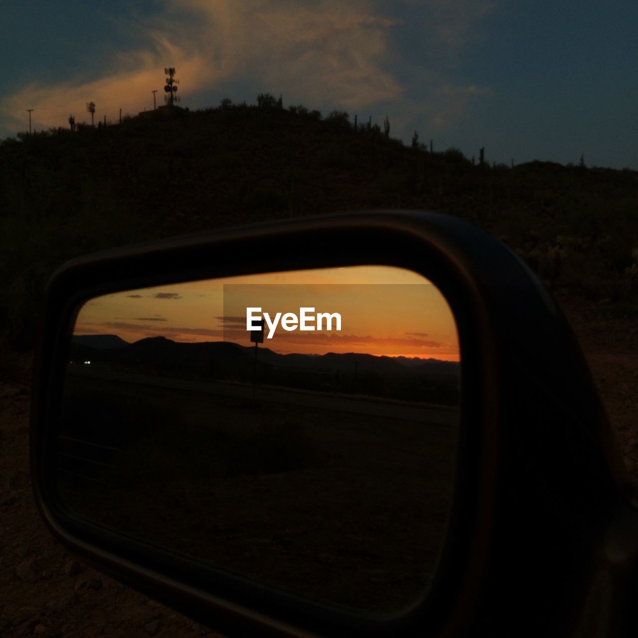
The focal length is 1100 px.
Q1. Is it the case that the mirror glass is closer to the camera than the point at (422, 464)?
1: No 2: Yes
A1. 1

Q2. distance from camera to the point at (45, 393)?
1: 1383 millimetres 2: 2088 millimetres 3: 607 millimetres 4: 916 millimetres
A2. 3

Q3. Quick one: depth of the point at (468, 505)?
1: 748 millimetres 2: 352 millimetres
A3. 2

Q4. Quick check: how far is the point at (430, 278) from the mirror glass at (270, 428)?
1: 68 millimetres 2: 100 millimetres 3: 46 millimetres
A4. 2

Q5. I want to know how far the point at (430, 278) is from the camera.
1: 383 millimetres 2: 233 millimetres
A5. 1

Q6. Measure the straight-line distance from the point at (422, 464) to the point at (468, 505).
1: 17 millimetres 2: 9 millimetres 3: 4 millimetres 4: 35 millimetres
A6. 4

